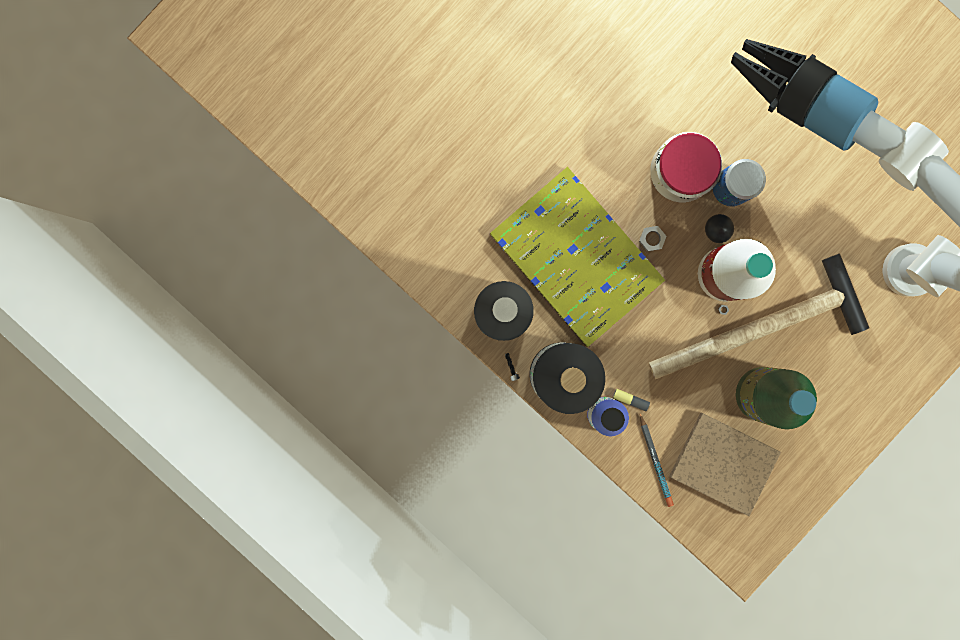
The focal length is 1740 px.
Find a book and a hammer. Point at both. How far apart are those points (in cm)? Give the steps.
Book: at (577, 257), depth ≈ 238.1 cm
Hammer: at (775, 322), depth ≈ 237.3 cm
Gap in the image plane ≈ 28.4 cm
Depth gap = 238.1 - 237.3 = 0.8 cm
Total distance = √(gap in the image plane² + depth gap²) = √(28.4² + 0.8²) = 28.4 cm
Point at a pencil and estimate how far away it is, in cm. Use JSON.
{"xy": [656, 463], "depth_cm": 238.8}
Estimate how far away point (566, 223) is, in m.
2.38
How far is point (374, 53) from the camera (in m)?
2.40
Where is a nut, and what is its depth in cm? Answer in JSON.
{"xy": [646, 244], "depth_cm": 238.2}
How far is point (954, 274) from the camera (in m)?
2.16
